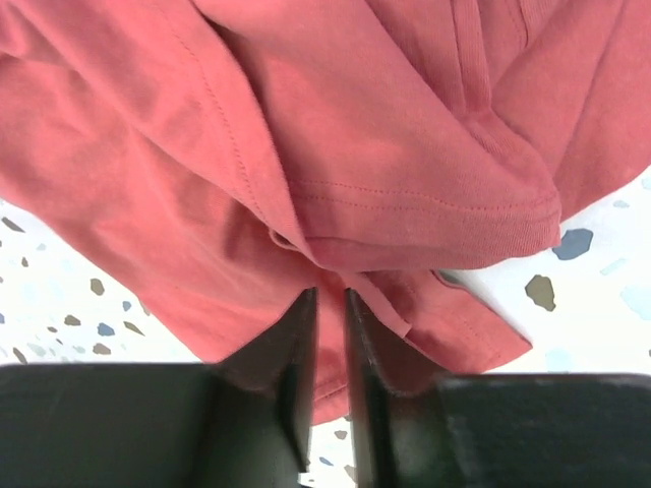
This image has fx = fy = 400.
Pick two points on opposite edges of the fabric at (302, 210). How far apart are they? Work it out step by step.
Physical size ≈ 23.9 cm
Edge pixels: (28, 210), (577, 210)
Apparent size = 577 - 28 = 549 px
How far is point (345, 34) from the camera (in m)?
0.104
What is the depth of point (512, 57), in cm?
12.5
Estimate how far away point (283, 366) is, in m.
0.077
